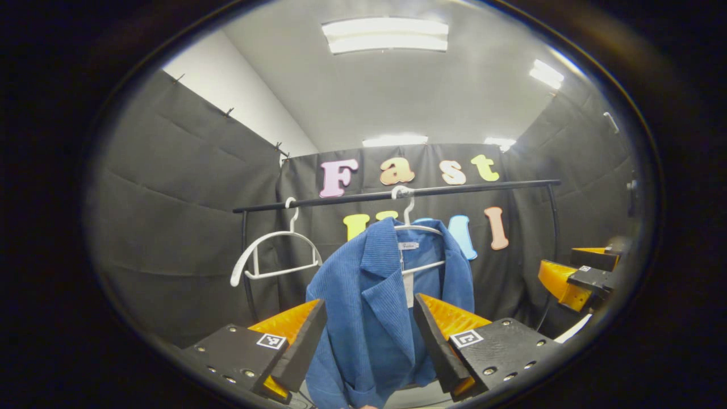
What depth would a depth sensor at the camera report for the point at (503, 212)? -> ~32.3 in.
Give me the range from the camera to the point at (226, 203). -> ~32.8 in.
Please identify which of the point at (263, 83) and the point at (279, 225) is nearest the camera. -> The point at (279, 225).
Estimate how far from the lens the point at (288, 332) is. -> ~3.1 in.
Would you say the point at (417, 286) lies more than 30 in from where the camera is? -> No.
The point at (372, 252) is how far from the camera? -> ~11.0 in.
The point at (288, 332) from the point at (226, 203), distance? -> ~41.9 in.
